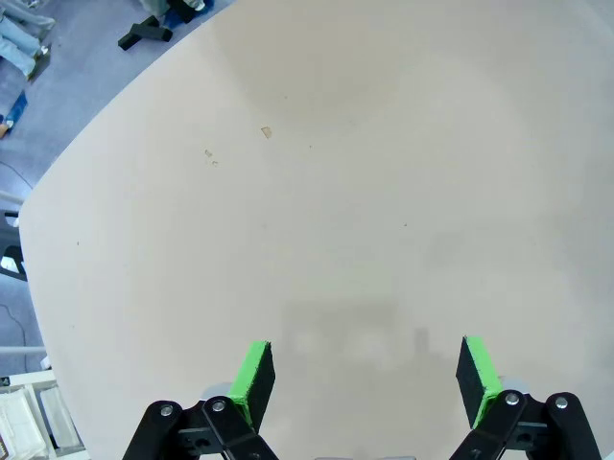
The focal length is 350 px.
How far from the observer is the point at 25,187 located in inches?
69.65

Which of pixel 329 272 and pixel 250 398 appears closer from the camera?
pixel 250 398

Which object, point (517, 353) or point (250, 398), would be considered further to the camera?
point (517, 353)

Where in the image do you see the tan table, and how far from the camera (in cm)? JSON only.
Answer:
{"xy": [317, 163], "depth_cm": 26.8}

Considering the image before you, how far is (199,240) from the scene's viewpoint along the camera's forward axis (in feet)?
0.938

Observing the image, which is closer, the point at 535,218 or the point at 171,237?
the point at 535,218

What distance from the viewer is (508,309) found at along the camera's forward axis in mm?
210

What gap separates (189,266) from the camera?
28.5cm

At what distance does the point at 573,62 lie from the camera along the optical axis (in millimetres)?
217

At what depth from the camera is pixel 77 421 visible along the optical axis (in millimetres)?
301

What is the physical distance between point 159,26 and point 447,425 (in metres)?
2.173

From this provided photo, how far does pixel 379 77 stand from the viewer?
0.265 m

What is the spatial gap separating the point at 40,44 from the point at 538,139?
371.3cm

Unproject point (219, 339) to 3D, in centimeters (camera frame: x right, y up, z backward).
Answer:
(-7.0, -8.5, -26.6)

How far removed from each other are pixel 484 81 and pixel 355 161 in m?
0.130

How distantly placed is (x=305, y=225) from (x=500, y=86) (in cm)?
19.8

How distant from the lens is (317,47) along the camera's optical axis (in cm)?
28.7

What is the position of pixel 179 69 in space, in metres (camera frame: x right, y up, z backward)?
(-0.137, 0.179, -0.331)
